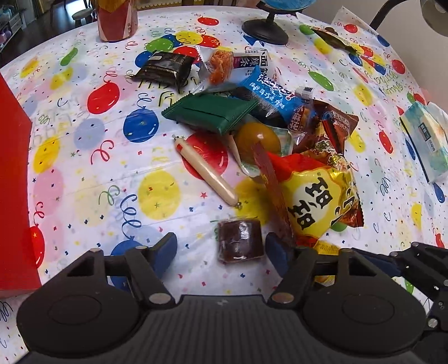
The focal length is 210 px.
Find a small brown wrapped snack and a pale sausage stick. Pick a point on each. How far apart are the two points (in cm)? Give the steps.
Small brown wrapped snack: at (240, 242), depth ~ 15.5 cm
Pale sausage stick: at (205, 170), depth ~ 18.3 cm
Offset across the image ~ 6.3 cm
Depth offset = 18.3 - 15.5 = 2.8 cm
Straight-line distance = sqrt(offset across the image**2 + depth offset**2) = sqrt(6.3**2 + 2.8**2) = 6.9 cm
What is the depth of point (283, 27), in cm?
36.5
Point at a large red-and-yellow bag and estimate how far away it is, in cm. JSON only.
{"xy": [316, 202], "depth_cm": 13.3}
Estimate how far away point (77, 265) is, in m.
0.07
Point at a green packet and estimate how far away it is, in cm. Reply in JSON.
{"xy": [207, 111], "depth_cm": 18.3}
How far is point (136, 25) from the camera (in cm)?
27.0
